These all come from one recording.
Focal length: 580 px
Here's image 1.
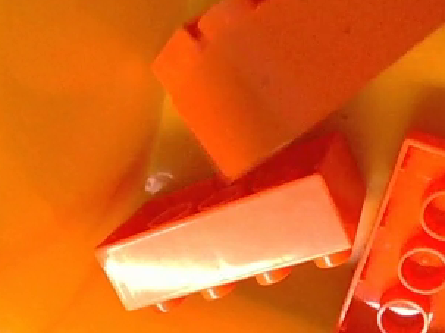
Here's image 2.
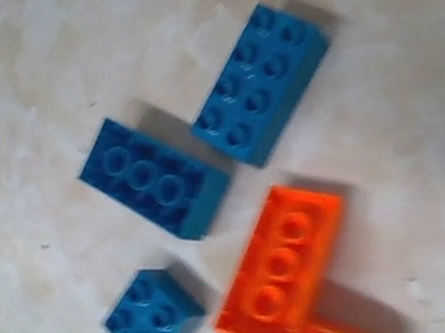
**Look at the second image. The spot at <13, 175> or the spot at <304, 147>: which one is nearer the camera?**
the spot at <304, 147>

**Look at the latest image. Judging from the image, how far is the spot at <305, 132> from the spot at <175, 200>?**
6.3 cm

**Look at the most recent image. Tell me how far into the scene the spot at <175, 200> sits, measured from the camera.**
24.6 cm

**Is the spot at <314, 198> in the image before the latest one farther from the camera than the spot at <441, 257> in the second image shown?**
no

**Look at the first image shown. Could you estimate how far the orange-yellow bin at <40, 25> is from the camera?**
10.1 cm

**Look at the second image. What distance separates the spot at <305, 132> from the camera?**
24.8 cm

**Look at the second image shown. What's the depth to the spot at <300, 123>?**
25.0 cm

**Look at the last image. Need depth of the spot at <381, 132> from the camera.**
23.2 cm

